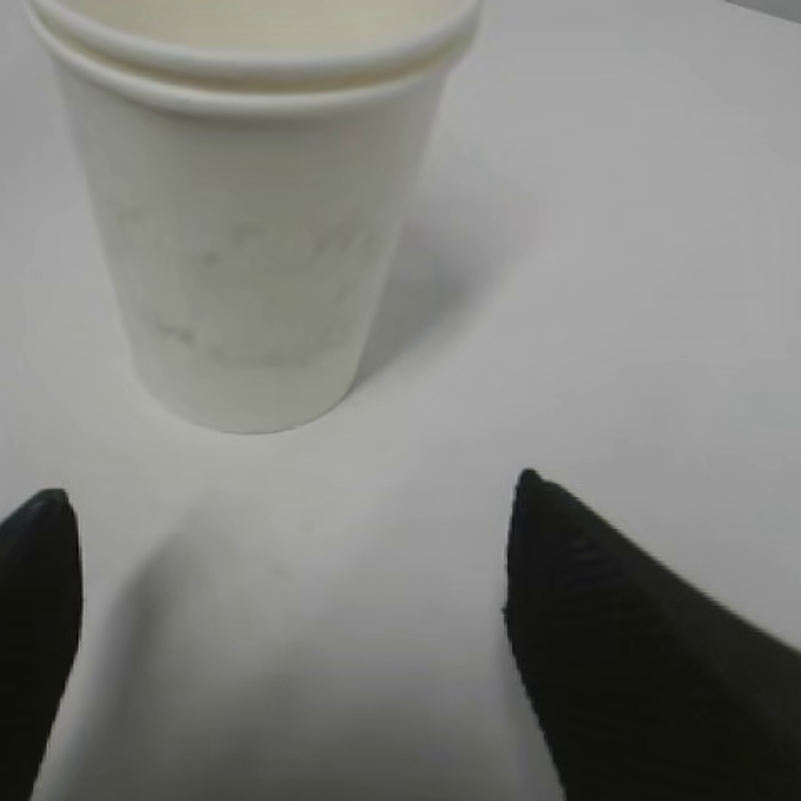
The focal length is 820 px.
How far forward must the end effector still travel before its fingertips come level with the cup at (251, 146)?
21 millimetres
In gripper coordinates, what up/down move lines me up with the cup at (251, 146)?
54 millimetres up
